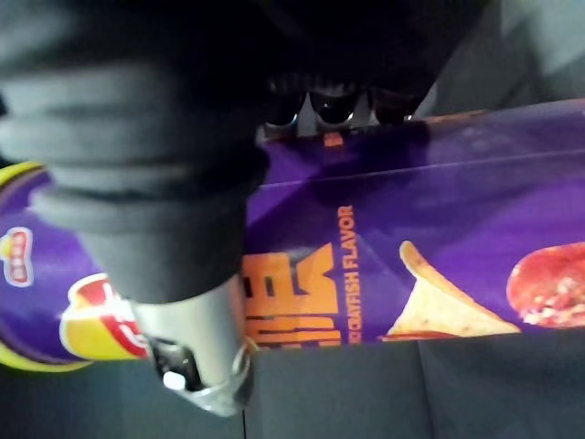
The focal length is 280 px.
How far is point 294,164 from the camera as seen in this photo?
8.3 cm

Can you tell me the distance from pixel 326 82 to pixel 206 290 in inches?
2.35

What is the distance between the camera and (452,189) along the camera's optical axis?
76 mm

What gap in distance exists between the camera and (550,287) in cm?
7.7

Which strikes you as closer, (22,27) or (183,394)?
(22,27)

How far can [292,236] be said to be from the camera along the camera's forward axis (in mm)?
80

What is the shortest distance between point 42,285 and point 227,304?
0.07 metres

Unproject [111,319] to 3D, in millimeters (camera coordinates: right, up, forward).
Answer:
(-56, -28, 89)

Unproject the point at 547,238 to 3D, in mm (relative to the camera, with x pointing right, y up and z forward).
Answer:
(70, -2, 73)

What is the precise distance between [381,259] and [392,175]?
24 mm

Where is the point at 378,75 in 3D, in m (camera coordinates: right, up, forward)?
(0.024, 0.041, 0.072)

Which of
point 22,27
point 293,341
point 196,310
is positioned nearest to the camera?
point 22,27

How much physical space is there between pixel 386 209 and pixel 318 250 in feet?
0.07

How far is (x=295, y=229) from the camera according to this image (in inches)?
3.12

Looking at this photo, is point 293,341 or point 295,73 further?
point 293,341

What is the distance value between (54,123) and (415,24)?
7.1 centimetres

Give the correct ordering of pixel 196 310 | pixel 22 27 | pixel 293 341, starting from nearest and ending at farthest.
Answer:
pixel 22 27, pixel 196 310, pixel 293 341

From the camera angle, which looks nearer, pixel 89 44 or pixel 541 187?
pixel 89 44

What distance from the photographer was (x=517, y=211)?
0.241 feet

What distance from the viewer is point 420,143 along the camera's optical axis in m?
0.08

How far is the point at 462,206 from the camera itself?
7.5 cm

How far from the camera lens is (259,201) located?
0.267 feet

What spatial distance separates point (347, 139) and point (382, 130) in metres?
0.01
